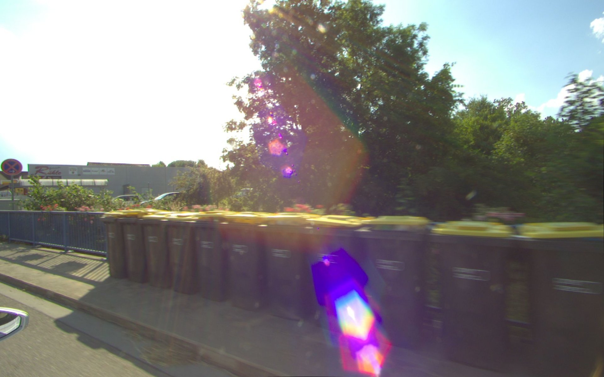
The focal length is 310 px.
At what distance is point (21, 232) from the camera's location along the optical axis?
9.58 m

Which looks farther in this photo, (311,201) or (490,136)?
(490,136)

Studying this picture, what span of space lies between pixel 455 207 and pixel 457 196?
0.55 m

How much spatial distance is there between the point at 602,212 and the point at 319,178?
8.58 metres

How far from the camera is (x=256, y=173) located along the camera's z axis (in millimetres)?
11984

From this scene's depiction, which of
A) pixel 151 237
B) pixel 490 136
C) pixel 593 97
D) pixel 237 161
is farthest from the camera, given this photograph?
pixel 490 136

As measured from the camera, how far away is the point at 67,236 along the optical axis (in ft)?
25.7

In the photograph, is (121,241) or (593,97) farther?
(593,97)

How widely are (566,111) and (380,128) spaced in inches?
309

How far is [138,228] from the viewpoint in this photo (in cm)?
479

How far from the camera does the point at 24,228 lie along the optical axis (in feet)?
31.0

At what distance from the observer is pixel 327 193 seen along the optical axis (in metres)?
12.1

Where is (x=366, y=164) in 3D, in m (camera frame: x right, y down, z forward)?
(2.96, -1.30, 14.22)

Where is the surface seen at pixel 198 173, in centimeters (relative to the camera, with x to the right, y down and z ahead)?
(-482, -91, 1432)

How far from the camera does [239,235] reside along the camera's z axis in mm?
3634

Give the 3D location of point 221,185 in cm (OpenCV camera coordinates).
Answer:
(-394, -40, 1501)

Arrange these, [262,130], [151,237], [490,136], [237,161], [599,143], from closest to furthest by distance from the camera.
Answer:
[151,237]
[599,143]
[262,130]
[237,161]
[490,136]

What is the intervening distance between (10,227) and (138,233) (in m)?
8.66

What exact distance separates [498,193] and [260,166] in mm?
8049

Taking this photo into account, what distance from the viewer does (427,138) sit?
45.4 ft

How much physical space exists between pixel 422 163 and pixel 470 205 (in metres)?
4.25

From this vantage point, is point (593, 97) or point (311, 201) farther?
point (311, 201)

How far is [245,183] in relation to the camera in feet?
50.0
